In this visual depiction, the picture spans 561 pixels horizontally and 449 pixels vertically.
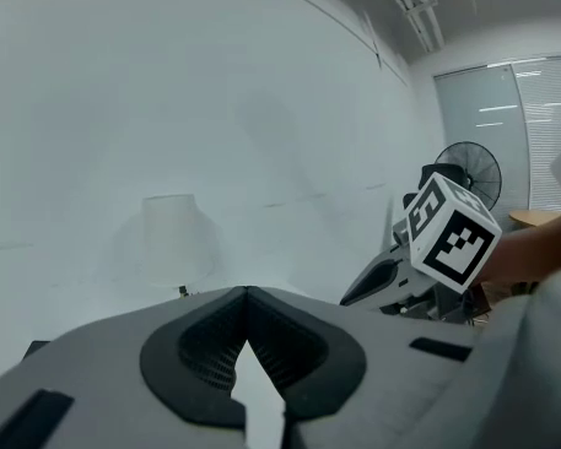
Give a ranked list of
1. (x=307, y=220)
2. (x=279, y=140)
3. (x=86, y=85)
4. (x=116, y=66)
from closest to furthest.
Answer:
(x=86, y=85) → (x=116, y=66) → (x=279, y=140) → (x=307, y=220)

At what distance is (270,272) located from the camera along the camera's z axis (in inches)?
26.23

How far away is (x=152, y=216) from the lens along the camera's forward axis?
30.1cm

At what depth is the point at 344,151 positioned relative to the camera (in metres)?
0.847

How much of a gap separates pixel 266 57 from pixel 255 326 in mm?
787

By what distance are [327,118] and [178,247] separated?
78.4cm

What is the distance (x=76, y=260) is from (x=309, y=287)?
0.826 m

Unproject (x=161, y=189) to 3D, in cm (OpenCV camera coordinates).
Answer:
(-29.8, -8.3, 39.9)

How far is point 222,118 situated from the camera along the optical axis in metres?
0.466

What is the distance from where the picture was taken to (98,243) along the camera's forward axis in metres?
0.319

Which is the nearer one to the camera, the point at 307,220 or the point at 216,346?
the point at 216,346

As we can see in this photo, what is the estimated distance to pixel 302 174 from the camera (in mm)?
692

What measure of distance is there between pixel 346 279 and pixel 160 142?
1.048 meters

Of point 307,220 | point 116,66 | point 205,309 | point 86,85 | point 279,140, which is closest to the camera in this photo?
point 205,309

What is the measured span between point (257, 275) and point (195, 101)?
1.915 ft

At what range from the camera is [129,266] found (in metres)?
0.374

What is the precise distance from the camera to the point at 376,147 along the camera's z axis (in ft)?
3.478

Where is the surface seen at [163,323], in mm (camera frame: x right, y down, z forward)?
(-47, 44, 65)

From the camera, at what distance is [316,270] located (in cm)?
82.5

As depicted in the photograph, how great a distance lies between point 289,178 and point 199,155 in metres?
0.325

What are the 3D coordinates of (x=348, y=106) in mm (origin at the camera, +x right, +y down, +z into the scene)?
(374, -600, 843)

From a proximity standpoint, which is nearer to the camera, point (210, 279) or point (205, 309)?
point (205, 309)

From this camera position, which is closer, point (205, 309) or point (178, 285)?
point (205, 309)
